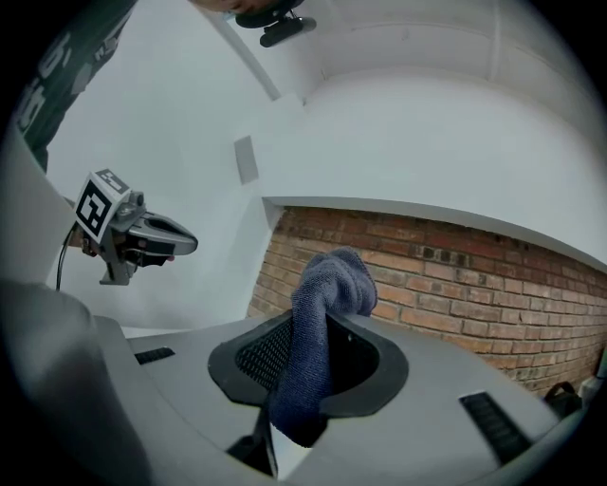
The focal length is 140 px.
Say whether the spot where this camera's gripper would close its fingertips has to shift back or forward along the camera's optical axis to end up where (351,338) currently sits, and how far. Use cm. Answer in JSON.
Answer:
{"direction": "back", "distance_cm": 3.5}

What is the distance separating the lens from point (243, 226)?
0.658 metres

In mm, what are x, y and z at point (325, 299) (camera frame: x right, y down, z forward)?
(14, 43, 101)

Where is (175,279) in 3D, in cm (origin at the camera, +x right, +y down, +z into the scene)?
(-50.7, 15.1, 43.5)

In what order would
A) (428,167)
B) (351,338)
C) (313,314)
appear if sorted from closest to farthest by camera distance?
(351,338), (313,314), (428,167)

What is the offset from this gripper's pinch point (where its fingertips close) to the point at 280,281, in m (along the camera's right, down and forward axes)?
(-0.119, 0.144, 0.568)

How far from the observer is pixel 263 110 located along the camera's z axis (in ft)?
2.256

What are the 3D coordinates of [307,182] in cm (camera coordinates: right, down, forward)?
(0.6, -25.8, 61.3)

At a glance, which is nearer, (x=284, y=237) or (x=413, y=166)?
(x=413, y=166)

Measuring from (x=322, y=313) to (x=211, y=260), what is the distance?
0.658m

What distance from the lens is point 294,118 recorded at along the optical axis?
82.5 cm

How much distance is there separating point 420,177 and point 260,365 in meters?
0.610

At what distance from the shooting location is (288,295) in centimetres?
62.7

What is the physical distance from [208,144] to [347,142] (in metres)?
0.681

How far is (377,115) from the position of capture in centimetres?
58.1

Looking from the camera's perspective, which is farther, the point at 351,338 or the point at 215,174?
the point at 215,174

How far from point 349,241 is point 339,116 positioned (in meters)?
0.777

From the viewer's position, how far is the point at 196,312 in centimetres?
48.2

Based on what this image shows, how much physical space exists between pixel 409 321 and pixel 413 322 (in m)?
0.014

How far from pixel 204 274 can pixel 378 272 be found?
0.714m

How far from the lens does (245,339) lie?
6.2cm

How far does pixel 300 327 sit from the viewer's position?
0.092 meters

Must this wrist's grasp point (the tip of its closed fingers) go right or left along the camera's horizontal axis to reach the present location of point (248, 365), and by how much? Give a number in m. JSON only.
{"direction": "left", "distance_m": 0.022}

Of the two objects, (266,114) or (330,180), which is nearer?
(330,180)

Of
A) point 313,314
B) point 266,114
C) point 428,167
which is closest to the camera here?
point 313,314

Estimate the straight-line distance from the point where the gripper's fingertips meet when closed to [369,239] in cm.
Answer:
53.0

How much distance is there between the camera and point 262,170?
2.247 ft
